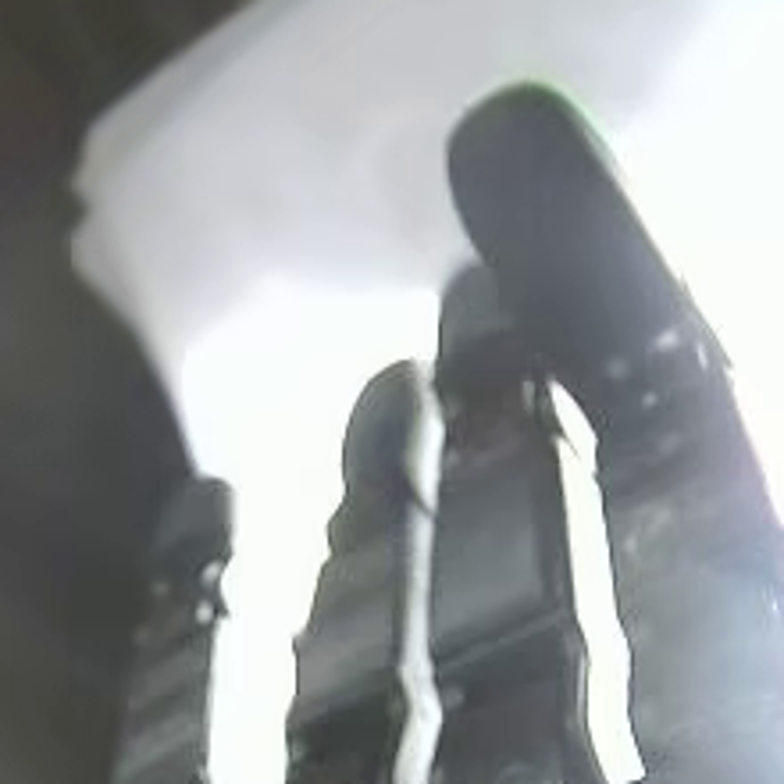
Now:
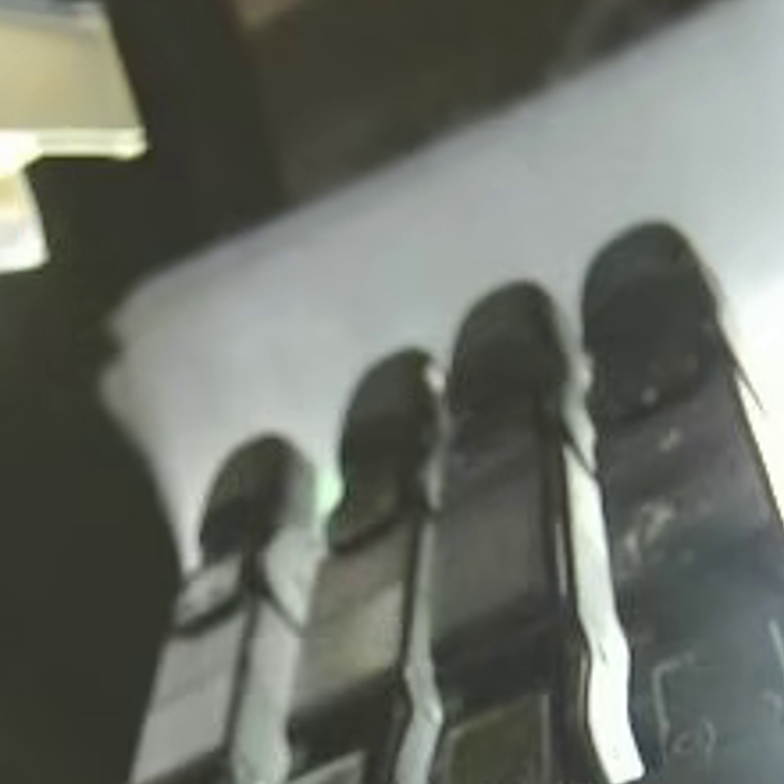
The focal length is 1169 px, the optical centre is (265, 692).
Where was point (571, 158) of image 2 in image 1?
out of view
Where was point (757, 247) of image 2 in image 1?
out of view
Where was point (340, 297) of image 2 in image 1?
[307, 102]
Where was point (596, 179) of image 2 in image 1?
out of view
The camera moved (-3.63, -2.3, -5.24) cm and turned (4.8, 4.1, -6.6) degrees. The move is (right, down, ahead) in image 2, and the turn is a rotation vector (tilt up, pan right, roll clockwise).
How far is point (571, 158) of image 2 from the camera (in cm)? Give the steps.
In image 1: out of view, so can't triangulate
Estimated depth ~ 61.2 cm
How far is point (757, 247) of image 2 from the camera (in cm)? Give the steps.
In image 1: out of view, so can't triangulate
Estimated depth ~ 58.3 cm
